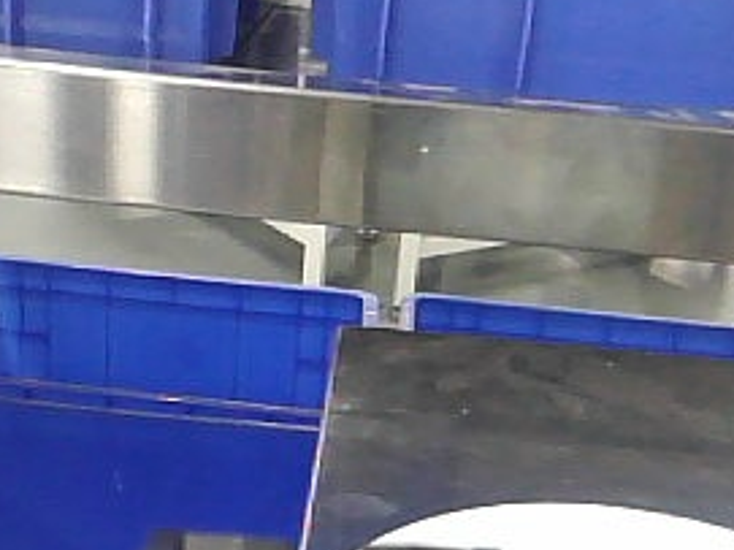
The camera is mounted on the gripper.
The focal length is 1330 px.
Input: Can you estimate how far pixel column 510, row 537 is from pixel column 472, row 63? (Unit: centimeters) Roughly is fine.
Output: about 29 cm
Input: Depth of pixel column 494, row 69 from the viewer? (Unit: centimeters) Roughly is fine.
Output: about 64 cm
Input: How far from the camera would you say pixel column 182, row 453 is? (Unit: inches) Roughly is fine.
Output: about 44 in
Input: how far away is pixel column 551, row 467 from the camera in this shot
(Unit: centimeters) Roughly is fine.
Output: about 51 cm
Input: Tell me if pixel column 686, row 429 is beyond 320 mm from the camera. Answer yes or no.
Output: yes
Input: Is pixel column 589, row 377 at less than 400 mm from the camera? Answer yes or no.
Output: no
